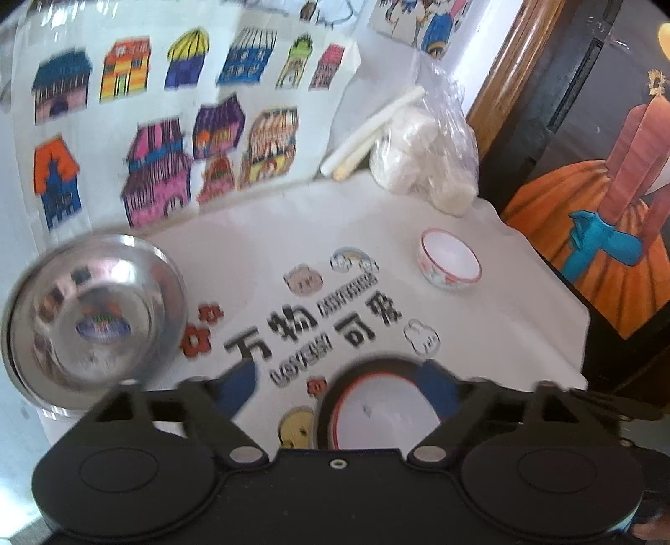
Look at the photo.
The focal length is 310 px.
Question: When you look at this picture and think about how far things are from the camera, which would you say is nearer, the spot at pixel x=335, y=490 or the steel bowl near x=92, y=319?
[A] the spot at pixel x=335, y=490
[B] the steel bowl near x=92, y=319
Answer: [A]

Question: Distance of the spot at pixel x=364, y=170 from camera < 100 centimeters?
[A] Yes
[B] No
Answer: [A]

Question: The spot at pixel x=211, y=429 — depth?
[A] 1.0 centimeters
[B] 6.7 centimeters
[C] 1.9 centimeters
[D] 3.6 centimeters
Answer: [B]

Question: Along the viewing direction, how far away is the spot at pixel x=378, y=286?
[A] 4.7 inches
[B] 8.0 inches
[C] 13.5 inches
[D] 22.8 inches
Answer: [C]

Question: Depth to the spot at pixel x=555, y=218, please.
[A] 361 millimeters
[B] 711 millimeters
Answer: [B]

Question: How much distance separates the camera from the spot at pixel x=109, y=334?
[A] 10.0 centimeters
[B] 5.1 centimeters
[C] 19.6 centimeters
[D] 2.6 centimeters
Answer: [C]

